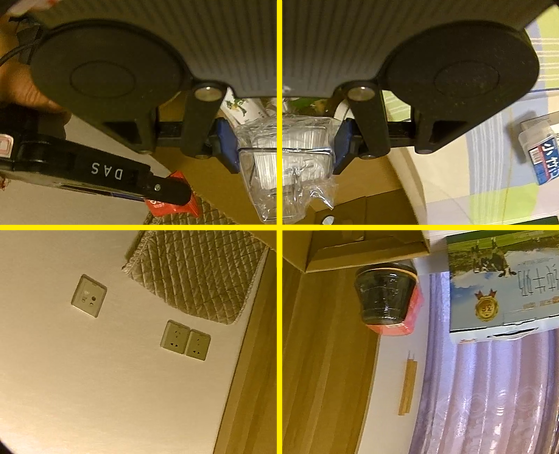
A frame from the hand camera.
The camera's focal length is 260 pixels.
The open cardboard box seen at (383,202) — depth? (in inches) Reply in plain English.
16 in from the camera.
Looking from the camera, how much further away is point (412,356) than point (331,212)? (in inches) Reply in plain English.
Roughly 15 in farther from the camera.
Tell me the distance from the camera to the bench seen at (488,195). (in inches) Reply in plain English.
I'd say 13 in.
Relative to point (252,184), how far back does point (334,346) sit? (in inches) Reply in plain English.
Roughly 21 in farther from the camera.
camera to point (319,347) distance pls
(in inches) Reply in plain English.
27 in.
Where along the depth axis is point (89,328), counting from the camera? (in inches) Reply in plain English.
Around 20 in.
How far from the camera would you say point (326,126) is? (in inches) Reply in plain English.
The depth is 5 in.
